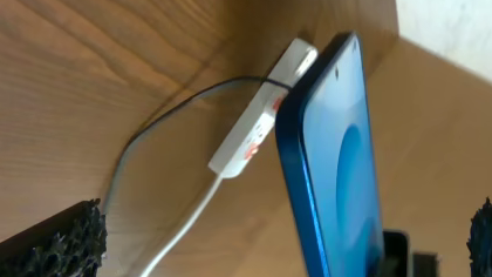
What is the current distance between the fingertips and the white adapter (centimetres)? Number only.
39.9
